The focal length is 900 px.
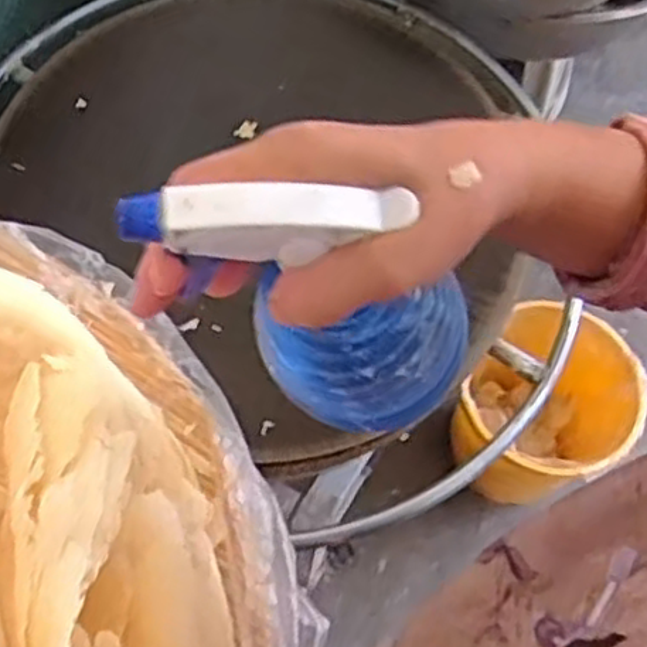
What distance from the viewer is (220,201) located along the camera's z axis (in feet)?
0.940

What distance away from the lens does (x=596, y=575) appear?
0.380 m

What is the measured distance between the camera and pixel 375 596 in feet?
4.479

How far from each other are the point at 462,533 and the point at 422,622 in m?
1.013

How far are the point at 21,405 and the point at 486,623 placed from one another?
234 millimetres

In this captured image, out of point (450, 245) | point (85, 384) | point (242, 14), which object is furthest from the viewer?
point (242, 14)

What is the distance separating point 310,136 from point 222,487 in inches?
10.28

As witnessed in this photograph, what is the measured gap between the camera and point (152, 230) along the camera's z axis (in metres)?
0.285

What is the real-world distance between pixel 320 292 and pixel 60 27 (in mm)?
938

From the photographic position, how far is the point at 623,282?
1.202 feet

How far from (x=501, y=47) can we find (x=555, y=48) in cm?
7.7

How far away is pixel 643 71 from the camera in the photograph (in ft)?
5.750

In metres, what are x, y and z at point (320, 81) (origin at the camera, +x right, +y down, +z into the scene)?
(-0.004, -0.284, 1.034)

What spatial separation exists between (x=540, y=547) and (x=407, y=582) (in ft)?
3.369

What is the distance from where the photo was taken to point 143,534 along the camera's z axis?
0.403 metres

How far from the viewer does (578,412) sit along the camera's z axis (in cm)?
131.1

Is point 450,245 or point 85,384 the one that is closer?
point 450,245

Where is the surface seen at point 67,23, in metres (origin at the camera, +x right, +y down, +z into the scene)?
(-0.324, -0.380, 1.108)

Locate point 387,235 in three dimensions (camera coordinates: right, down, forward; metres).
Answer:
(0.021, -0.030, 0.297)

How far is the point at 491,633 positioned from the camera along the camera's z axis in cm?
40.3

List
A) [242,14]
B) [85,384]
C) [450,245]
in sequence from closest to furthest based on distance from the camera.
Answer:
1. [450,245]
2. [85,384]
3. [242,14]

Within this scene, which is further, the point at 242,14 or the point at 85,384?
the point at 242,14
